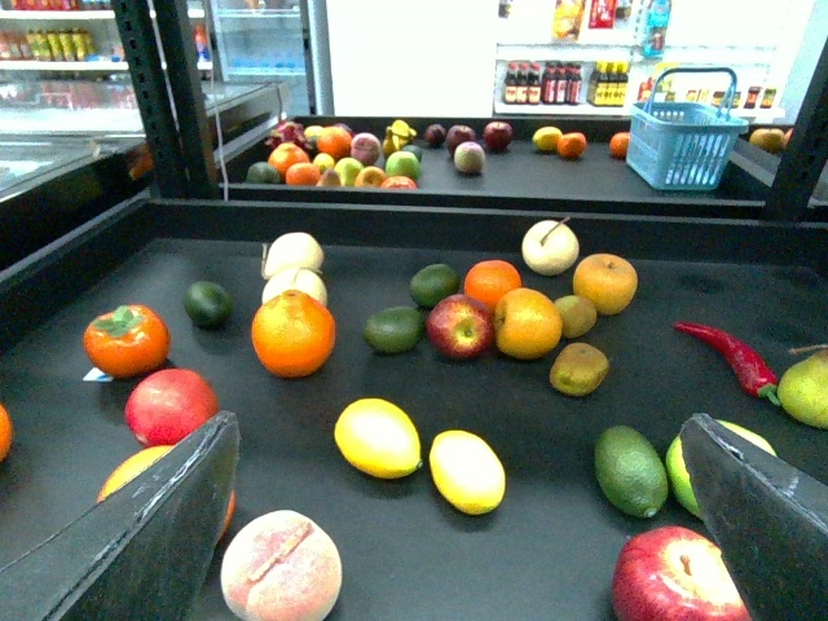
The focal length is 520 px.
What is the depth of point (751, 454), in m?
0.084
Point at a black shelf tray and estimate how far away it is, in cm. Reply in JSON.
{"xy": [536, 559], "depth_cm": 42.1}
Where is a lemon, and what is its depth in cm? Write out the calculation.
Pixel: (375, 434)
Endpoints: (335, 438), (418, 438)
Size in pixels = 418 - 335 = 83 px
True size ≈ 8.1 cm
Distance from the camera = focal length × true size / size in pixels = 520 × 8.1 / 83 = 50.7 cm
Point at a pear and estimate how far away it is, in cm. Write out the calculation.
Pixel: (804, 384)
Endpoints: (802, 360), (802, 422)
Size in pixels = 422 - 360 = 62 px
True size ≈ 6.9 cm
Distance from the camera = focal length × true size / size in pixels = 520 × 6.9 / 62 = 57.9 cm
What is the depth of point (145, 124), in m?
0.994
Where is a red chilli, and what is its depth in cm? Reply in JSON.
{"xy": [754, 374], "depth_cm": 60.5}
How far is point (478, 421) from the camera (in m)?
0.566
